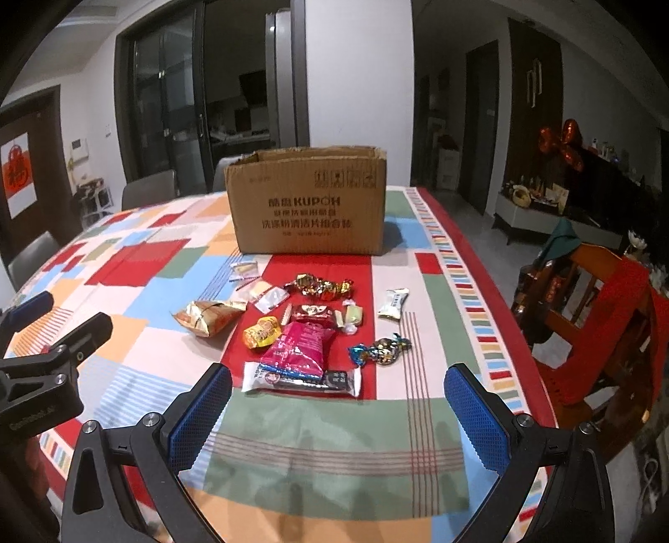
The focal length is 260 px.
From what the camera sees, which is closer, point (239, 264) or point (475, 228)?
point (239, 264)

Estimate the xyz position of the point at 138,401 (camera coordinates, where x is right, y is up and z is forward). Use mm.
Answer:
(-210, -120, 190)

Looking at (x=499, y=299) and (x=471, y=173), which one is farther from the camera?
(x=471, y=173)

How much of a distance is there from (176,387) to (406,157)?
1.539 meters

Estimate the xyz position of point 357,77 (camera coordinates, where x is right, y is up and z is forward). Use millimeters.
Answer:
(106, 1161, 1071)

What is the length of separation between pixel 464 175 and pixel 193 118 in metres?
3.159

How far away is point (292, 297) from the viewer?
0.324 m

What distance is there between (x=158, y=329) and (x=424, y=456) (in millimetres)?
333

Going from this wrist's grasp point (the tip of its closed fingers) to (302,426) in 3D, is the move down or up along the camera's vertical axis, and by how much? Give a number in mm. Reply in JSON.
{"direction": "down", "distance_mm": 78}

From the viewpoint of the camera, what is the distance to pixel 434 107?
2.946 metres

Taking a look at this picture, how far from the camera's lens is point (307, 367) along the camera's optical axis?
0.688 ft

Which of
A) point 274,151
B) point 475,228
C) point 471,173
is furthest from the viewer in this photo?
point 471,173

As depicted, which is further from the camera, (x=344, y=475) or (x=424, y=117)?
(x=424, y=117)

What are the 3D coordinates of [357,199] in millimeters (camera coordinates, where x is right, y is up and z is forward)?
(26, 121, 340)

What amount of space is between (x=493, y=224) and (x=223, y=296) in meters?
2.681

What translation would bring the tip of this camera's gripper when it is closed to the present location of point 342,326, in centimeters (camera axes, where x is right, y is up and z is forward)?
(0.3, -0.5, 14.3)

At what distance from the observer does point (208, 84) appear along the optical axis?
255.7 centimetres

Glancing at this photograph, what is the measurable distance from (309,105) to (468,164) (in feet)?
8.135

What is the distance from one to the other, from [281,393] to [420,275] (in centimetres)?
24.5

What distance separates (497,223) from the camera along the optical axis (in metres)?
2.185

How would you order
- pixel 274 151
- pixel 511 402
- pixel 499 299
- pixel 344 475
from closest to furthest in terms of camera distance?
pixel 344 475, pixel 511 402, pixel 499 299, pixel 274 151

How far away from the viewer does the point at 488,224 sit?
7.717 feet

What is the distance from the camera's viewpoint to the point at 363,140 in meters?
1.308

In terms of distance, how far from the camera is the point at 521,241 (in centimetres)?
203.4

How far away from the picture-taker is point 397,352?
0.243m

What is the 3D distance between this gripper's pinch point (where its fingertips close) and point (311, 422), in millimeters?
101

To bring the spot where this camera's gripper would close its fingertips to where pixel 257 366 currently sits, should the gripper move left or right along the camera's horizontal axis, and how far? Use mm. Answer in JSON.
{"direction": "left", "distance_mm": 76}
